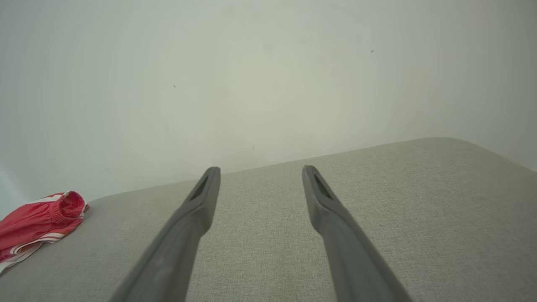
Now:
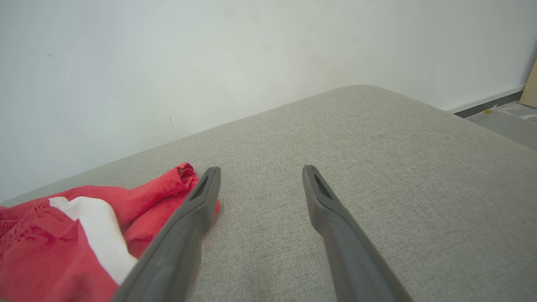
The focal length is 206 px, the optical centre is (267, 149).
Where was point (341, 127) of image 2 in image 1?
[437, 183]
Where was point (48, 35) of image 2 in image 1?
[178, 71]
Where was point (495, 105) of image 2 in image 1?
out of view
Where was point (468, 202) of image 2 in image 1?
out of view
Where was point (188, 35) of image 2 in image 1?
[284, 78]
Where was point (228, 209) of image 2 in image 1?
hidden
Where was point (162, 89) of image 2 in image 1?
[253, 121]
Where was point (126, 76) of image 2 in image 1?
[227, 107]
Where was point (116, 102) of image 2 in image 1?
[215, 126]
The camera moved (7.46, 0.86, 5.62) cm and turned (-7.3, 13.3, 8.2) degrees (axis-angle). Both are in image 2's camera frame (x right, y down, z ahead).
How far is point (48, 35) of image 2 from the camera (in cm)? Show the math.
Match in image 1: (178, 71)
Lens distortion: too large to triangulate
Depth ≈ 44.7 cm
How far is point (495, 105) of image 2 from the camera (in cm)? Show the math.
Match in image 1: out of view, so can't triangulate
Depth ≈ 80.1 cm
